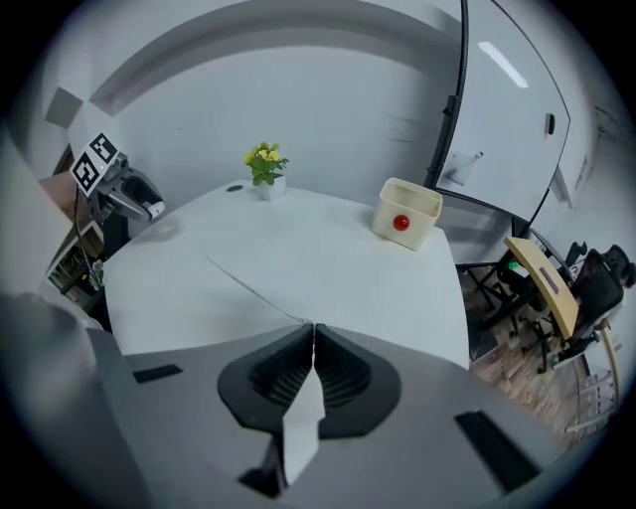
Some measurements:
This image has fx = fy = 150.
Distance of the tape at <248, 289> relative to point <265, 135>? Answer: approx. 679 millimeters
Camera distance of the tape at <248, 289>? Answer: approx. 209 millimeters
How far into the scene is point <338, 325>, counting from the camera? Answer: approx. 177 millimeters
need distance point <343, 286> to point <276, 155> Answer: approx. 358 millimeters
Is point <343, 286> more than 400 millimeters from where the picture was taken? Answer: no
whats closer to the camera point <396, 266> or point <309, 124> Answer: point <396, 266>
In this photo, does point <265, 135> lie less than 430 millimeters from the point the shot was taken from? Answer: no
What's farther from the viewpoint: point <356, 284> or point <276, 155>? Answer: point <276, 155>
